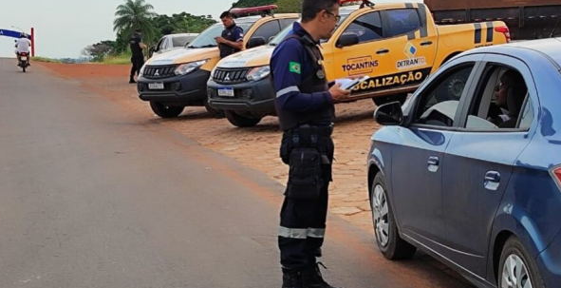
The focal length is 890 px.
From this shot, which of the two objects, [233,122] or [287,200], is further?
[233,122]

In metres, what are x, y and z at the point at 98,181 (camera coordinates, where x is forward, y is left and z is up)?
(10.29, 2.11, -0.43)

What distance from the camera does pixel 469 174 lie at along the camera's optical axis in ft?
15.7

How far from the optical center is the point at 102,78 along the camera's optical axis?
1443 inches

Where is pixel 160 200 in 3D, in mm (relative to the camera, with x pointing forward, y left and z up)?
(9110, 1223, -573)

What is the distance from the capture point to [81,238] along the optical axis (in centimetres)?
740

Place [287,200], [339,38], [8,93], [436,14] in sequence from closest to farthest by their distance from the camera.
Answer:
[287,200] < [339,38] < [436,14] < [8,93]

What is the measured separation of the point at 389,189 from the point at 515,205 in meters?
2.09

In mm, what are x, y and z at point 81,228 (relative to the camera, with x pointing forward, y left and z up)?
(7771, 1737, -736)

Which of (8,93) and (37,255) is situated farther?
(8,93)

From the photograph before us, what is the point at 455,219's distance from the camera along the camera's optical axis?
5077 mm

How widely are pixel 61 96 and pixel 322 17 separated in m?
20.6

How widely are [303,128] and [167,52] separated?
13.3 meters

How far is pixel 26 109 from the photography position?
20222 mm

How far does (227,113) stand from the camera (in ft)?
52.2

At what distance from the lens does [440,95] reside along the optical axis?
5.94 m

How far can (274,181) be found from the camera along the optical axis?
410 inches

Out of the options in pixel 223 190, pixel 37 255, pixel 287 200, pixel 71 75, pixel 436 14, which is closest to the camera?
pixel 287 200

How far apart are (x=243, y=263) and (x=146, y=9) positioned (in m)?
56.0

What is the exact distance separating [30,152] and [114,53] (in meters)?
54.0

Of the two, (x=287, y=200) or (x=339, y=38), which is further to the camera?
(x=339, y=38)

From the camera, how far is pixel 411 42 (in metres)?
15.1

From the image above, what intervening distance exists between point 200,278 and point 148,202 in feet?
9.55
